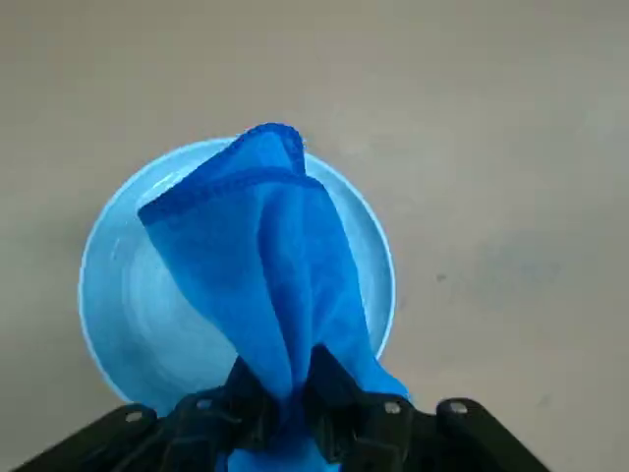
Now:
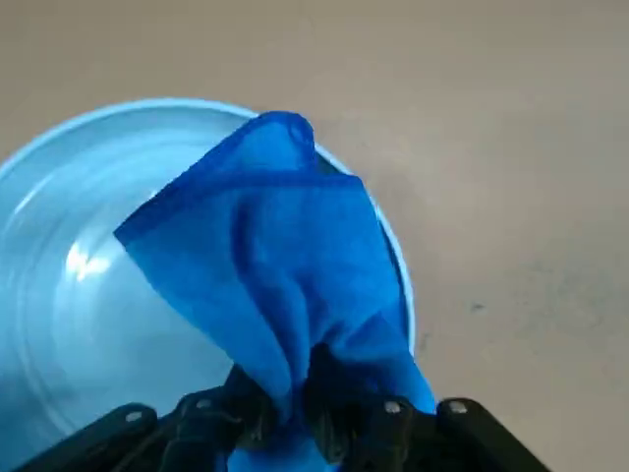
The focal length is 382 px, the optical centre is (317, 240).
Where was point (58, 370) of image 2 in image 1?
[148, 323]
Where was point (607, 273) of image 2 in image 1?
[535, 253]
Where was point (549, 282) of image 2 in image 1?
[493, 260]
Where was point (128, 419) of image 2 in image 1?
on the gripper
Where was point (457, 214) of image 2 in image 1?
[425, 212]
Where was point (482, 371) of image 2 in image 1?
[446, 325]
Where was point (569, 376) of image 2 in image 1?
[510, 328]
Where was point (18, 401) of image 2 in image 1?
[124, 344]
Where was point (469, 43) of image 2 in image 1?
[430, 93]
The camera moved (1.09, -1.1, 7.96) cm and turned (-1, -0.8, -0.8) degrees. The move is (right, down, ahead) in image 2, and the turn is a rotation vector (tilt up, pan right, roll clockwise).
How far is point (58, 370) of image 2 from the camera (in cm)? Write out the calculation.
Match in image 1: (148, 323)
Lens distortion: small
Without the rotation = (148, 323) rotated by (1, 0.8, 0.8) degrees = (154, 313)
Disparity in x = 154 − 58 = 96 px
Pixels from centre = 154 − 317 = -163 px
Depth = (focal length × move right − pixels from centre × move ahead) ÷ disparity = (382 × 1.09 − (-163) × 7.96) ÷ 96 = (416.38 − (-1297.48)) ÷ 96 = 1713.86 ÷ 96 = 17.9 cm
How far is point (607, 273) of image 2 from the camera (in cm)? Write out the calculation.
Match in image 1: (535, 253)
Lens distortion: small
Without the rotation = (535, 253) rotated by (1, 0.8, 0.8) degrees = (542, 250)
Disparity in x = 542 − 607 = -65 px
Pixels from centre = 542 − 317 = 225 px
Depth = (focal length × move right − pixels from centre × move ahead) ÷ disparity = (382 × 1.09 − 225 × 7.96) ÷ (-65) = (416.38 − 1791) ÷ (-65) = -1374.62 ÷ (-65) = 21.1 cm
